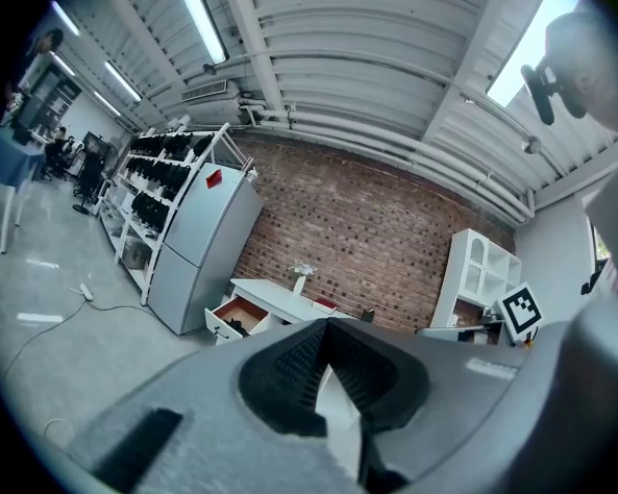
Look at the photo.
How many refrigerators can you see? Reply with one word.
One
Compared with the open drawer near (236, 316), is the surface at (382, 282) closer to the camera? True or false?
false
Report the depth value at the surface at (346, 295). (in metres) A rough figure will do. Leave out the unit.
1.5
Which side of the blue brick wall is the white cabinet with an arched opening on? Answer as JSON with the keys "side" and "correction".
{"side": "right", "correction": "The brick wall is reddish-brown, not blue."}
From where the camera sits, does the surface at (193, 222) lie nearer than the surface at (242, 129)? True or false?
true
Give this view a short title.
Fisheye gripper view of a workshop
